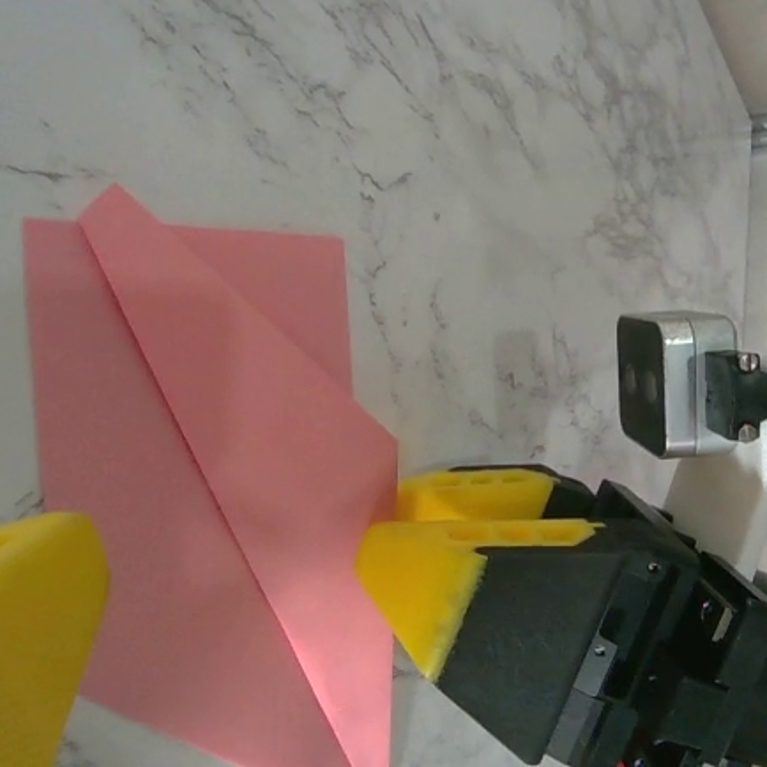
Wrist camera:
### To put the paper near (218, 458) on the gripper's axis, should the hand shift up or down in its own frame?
Down.

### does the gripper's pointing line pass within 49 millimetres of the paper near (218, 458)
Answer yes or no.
No.

